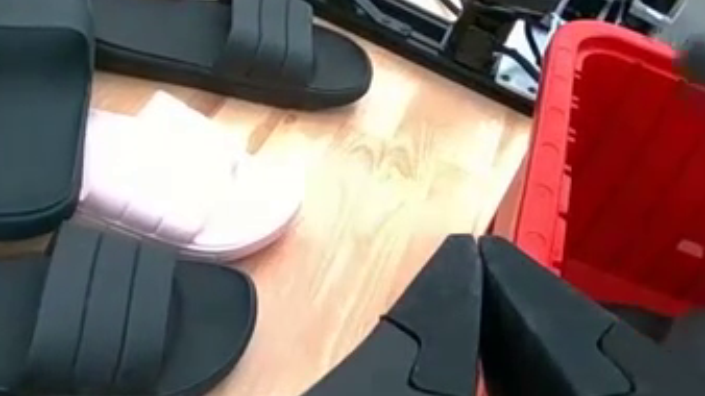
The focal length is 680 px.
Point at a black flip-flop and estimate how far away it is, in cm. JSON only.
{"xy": [240, 46], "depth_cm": 54.1}
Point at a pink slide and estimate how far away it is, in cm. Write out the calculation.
Pixel: (180, 190)
Endpoints: (86, 142), (294, 216)
Span in the image = sqrt((294 - 86)^2 + (216 - 142)^2) = 221 px
Actual span: about 14.7 cm
Distance from the camera = focal length * actual span / span in the image = 680 * 14.7 / 221 = 45.2 cm
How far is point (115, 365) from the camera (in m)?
0.349
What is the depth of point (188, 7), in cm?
58.9
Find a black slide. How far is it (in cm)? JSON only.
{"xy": [105, 319], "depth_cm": 35.3}
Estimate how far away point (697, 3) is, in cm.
303.0
